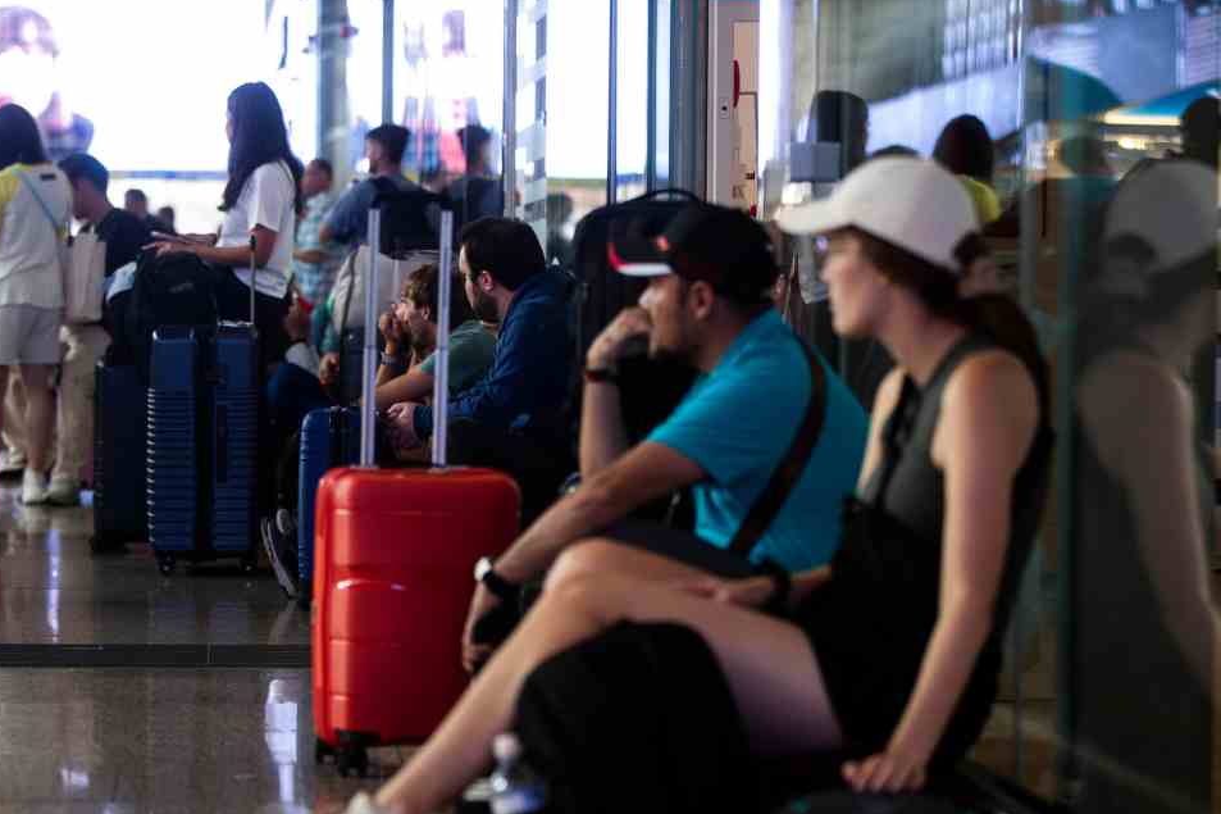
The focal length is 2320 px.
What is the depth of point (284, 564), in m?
7.672
